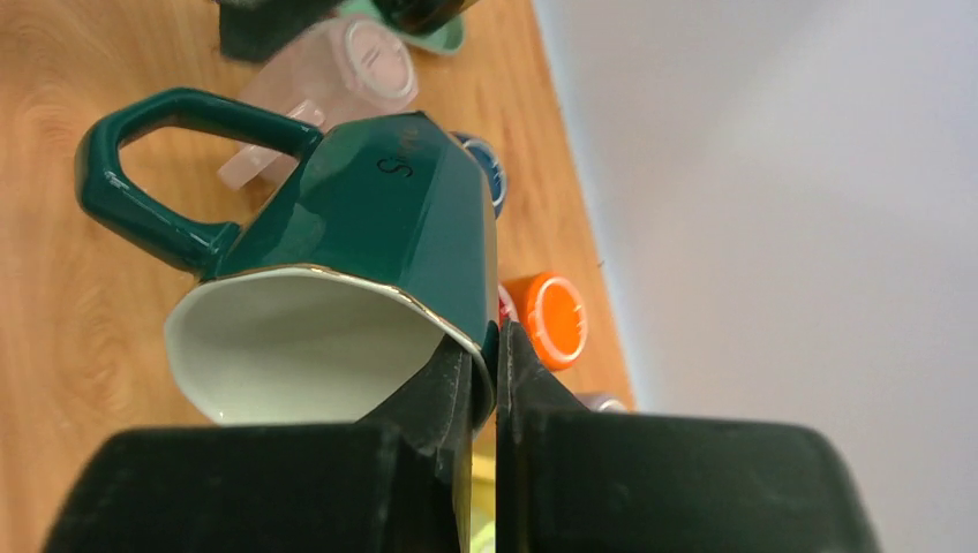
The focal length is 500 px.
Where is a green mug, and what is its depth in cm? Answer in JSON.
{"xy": [351, 275], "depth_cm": 10.5}
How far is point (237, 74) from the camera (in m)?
0.337
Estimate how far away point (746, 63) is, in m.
0.548
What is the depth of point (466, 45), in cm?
54.3
